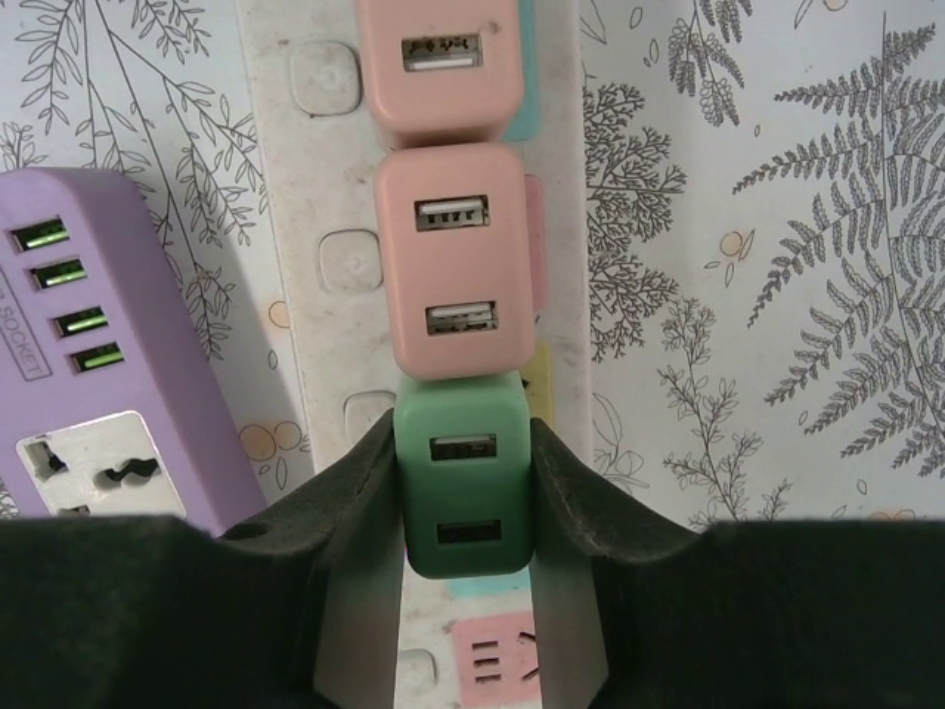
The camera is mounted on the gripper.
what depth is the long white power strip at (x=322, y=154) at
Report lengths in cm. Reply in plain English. 13.6 centimeters, roughly.
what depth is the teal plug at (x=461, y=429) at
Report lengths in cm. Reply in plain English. 10.8 centimeters, roughly.
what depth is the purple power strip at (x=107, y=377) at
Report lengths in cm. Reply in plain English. 14.5 centimeters, roughly.
